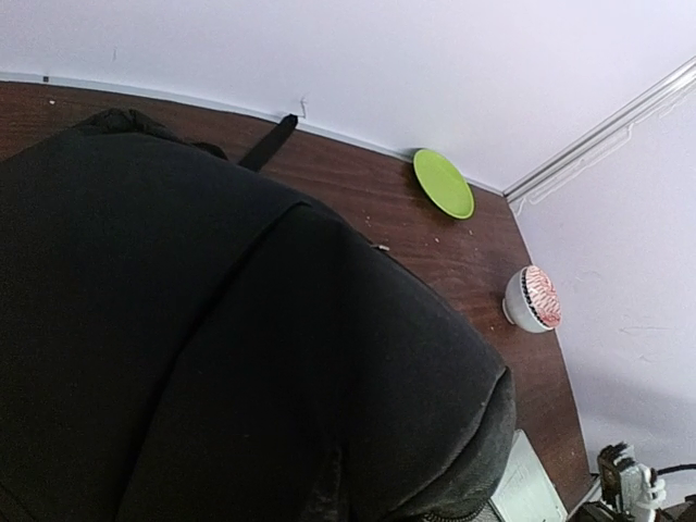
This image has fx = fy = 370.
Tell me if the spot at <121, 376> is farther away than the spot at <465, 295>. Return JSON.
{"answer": false}
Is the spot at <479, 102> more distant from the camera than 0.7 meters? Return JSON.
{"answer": false}
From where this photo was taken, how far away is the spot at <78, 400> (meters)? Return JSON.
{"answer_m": 0.124}
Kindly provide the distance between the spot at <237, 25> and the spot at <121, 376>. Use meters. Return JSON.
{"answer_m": 0.412}
